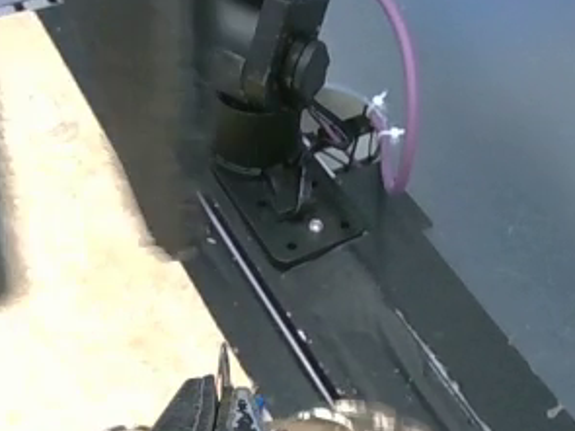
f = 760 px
[request] Which has more distance from the camera: point (x=104, y=221) or point (x=106, y=373)?
[reply] point (x=104, y=221)
[request] how much farther is point (x=279, y=342) compared to point (x=191, y=26)
(Unit: millimeters) Just the number.
[reply] 332
[request] How far off is point (x=314, y=371) from whoever took this picture? (Unit: millimeters) Just the number.
[reply] 447
[request] What is the distance between the camera and point (x=78, y=229)? (Unit: millimeters) Just the number.
[reply] 501
